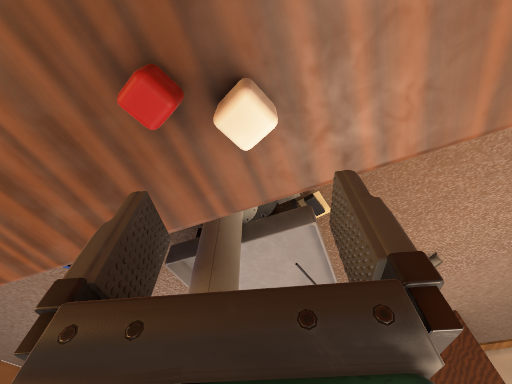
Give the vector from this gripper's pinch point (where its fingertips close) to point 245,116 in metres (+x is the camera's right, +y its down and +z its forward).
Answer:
(-0.002, -0.072, 0.068)

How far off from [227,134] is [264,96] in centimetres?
4.9

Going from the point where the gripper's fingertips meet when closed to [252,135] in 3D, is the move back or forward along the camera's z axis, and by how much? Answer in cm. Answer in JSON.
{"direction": "forward", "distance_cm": 7.8}

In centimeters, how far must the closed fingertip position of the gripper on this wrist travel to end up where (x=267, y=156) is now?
15.2

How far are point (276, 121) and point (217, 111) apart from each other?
5.1 cm

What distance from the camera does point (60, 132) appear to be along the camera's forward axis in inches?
9.98

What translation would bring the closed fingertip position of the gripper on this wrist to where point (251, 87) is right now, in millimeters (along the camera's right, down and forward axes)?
(3, -95, 65)

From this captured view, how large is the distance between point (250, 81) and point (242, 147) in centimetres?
5.7

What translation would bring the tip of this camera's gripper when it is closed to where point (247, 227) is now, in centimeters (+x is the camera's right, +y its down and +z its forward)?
(-3.4, 16.2, 101.9)

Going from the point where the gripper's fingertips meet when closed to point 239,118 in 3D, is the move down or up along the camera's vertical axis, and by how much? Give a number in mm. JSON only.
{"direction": "up", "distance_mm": 71}

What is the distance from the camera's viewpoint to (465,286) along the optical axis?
1885 mm

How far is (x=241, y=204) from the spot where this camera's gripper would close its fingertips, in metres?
0.187

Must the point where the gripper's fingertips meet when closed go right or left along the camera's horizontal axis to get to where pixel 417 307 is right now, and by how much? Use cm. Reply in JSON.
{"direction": "right", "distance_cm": 5.0}

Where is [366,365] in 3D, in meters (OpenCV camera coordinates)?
(0.023, 0.036, 0.049)

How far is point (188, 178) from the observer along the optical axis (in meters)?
0.291

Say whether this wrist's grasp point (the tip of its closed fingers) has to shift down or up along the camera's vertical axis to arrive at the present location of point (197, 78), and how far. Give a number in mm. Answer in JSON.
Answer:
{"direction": "up", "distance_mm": 115}

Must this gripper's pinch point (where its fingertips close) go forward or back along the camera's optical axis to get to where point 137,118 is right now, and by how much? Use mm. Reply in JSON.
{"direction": "forward", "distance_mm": 74}

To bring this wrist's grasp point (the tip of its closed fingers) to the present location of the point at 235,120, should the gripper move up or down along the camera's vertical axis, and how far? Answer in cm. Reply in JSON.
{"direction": "up", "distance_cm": 6.9}

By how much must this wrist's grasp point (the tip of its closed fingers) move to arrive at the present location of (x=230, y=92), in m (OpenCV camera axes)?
(-0.016, -0.098, 0.083)

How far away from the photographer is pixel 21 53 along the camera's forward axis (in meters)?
0.209
